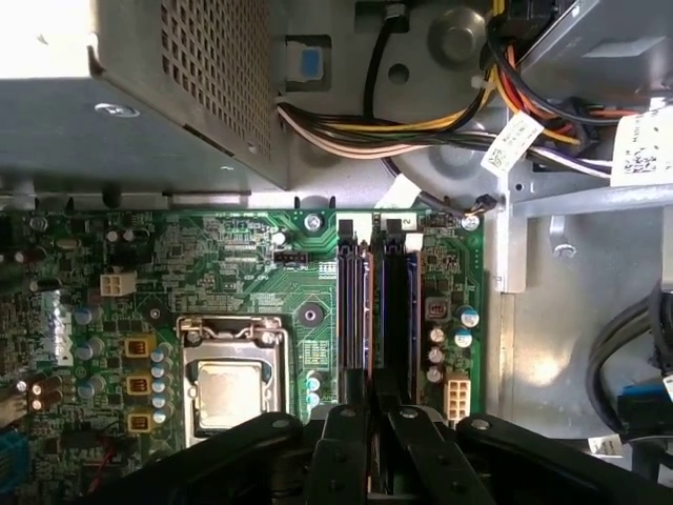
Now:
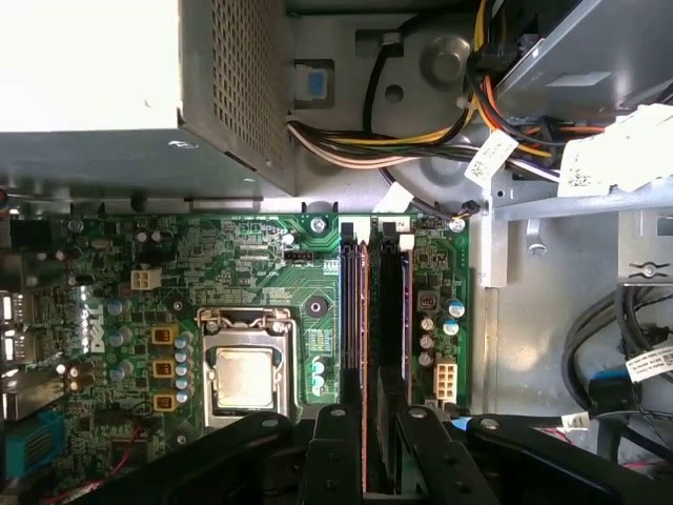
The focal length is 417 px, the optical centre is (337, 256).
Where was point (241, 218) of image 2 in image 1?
[226, 215]
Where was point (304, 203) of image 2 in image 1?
[297, 198]
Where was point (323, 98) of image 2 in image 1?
[318, 79]
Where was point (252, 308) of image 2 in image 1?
[239, 317]
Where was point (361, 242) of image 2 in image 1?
[361, 242]
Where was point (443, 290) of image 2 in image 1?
[454, 296]
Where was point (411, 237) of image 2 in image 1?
[419, 236]
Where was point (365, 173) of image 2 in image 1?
[366, 163]
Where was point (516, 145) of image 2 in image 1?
[541, 130]
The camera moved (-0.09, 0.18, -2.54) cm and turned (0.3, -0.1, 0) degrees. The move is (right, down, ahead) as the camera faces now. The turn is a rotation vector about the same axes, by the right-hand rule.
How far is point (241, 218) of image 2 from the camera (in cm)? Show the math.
Same point in image 1: (226, 215)
Lens distortion: small
Without the rotation = (226, 215) rotated by (-0.3, 0.1, 0) degrees = (227, 217)
Parallax in x = 227 - 241 = -14 px
Pixels from centre = 227 - 337 = -110 px
Depth = (focal length * move right - pixels from centre * move ahead) / parallax = (417 * (-0.09) - (-110) * (-2.54)) / (-14) = (-37.53 - 279.4) / (-14) = -316.93 / (-14) = 22.6 cm
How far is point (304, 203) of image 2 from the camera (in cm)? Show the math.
Same point in image 1: (297, 198)
Lens distortion: small
Without the rotation = (297, 198) rotated by (-0.3, 0.1, 0) degrees = (298, 200)
Parallax in x = 298 - 304 = -6 px, too small to triangulate
Estimated depth ~ 22.7 cm
